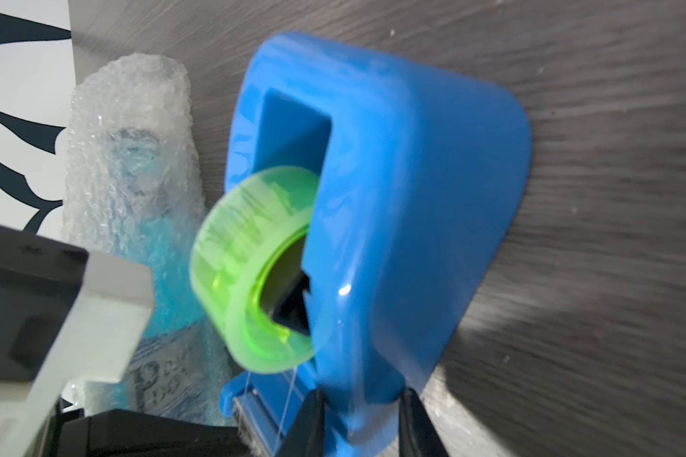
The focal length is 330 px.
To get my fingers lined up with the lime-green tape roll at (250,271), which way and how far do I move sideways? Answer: Left 26 millimetres
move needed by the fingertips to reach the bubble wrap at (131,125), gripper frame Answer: Left 133 millimetres, up 49 millimetres and forward 119 millimetres
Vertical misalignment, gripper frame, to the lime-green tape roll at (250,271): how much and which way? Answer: Up 46 millimetres
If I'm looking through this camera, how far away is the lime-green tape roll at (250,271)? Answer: 71 millimetres
